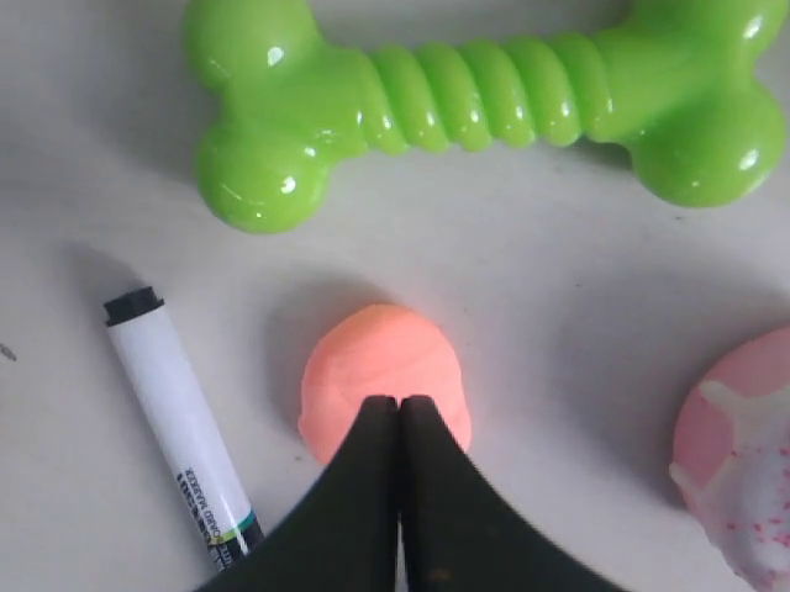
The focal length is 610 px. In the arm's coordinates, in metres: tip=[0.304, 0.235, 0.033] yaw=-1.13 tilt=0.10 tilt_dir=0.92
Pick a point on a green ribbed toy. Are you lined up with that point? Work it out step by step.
Green ribbed toy: pixel (662, 85)
Where the gripper would land: (403, 369)
Offset right in the picture ≈ 0.053 m
Offset up in the picture ≈ 0.069 m
Picture right, in the arm's axes = (cos(yaw), sin(yaw)) = (cos(-1.13), sin(-1.13)) = (0.427, -0.904)
Picture up, in the arm's axes = (-sin(yaw), cos(yaw)) = (0.904, 0.427)
Move = offset right · picture right + offset up · picture up = 0.053 · (0.427, -0.904) + 0.069 · (0.904, 0.427) = (0.085, -0.018) m
New position = tip + move = (0.304, 0.235) + (0.085, -0.018) = (0.389, 0.217) m
Length of the move = √(0.085² + (-0.018)²) = 0.087 m
Lined up (within 0.02 m)? 0.087 ≥ 0.02, so no
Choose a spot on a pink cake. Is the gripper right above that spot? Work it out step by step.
Pink cake: pixel (731, 465)
Where the gripper would land: (403, 369)
Offset right in the picture ≈ 0.075 m
Offset up in the picture ≈ -0.013 m
Picture right, in the arm's axes = (cos(yaw), sin(yaw)) = (cos(-1.13), sin(-1.13)) = (0.427, -0.904)
Picture up, in the arm's axes = (-sin(yaw), cos(yaw)) = (0.904, 0.427)
Move = offset right · picture right + offset up · picture up = 0.075 · (0.427, -0.904) + (-0.013) · (0.904, 0.427) = (0.020, -0.073) m
New position = tip + move = (0.304, 0.235) + (0.020, -0.073) = (0.324, 0.162) m
Length of the move = √(0.020² + (-0.073)²) = 0.076 m
Lined up (within 0.02 m)? 0.076 ≥ 0.02, so no
